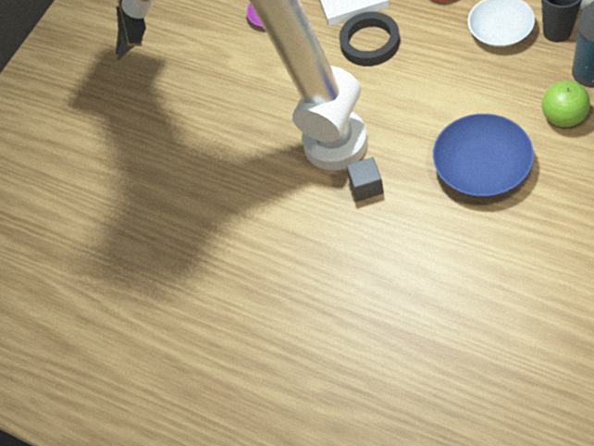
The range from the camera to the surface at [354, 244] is 1.40 m.
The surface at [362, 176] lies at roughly 1.40 m from the camera.
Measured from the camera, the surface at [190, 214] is 1.48 m away.
